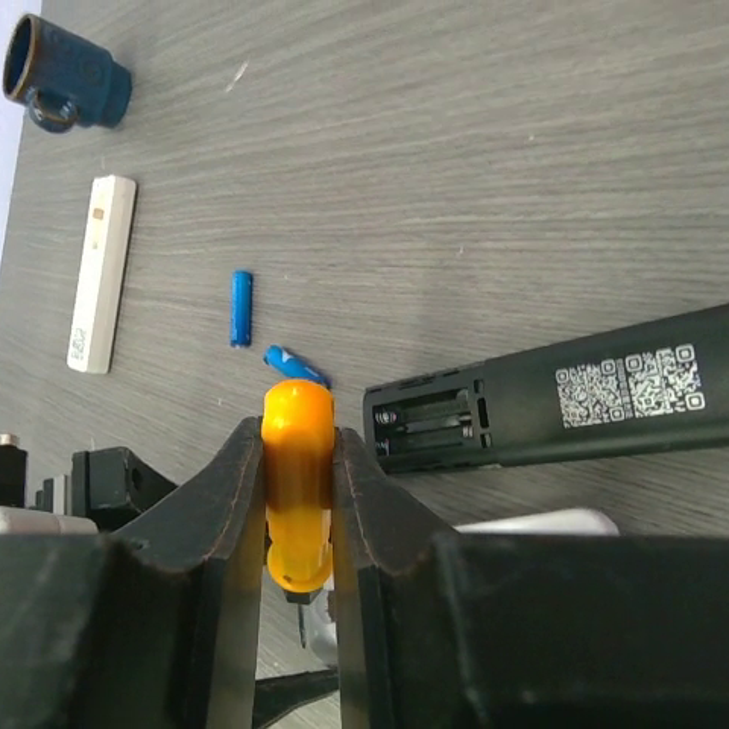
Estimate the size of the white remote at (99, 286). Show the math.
True size: about 14.6 cm
Edge pixels: (87, 372), (115, 177)
Size in pixels = sqrt((115 - 87)^2 + (372 - 177)^2) = 197 px
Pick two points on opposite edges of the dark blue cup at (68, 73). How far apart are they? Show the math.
True size: about 7.5 cm
Edge pixels: (41, 127), (85, 40)
Size in pixels = sqrt((85 - 41)^2 + (127 - 40)^2) = 97 px
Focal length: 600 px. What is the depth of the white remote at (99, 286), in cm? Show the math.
Depth = focal length * true size / size in pixels = 600 * 14.6 / 197 = 44.5 cm
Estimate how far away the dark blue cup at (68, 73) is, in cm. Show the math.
Depth = focal length * true size / size in pixels = 600 * 7.5 / 97 = 46.4 cm
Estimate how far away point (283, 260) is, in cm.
32.0
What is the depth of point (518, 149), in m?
0.227
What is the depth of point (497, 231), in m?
0.230
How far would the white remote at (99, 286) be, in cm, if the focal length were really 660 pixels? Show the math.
Depth = focal length * true size / size in pixels = 660 * 14.6 / 197 = 48.9 cm
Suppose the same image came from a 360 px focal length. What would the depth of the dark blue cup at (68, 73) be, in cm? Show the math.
Depth = focal length * true size / size in pixels = 360 * 7.5 / 97 = 27.8 cm
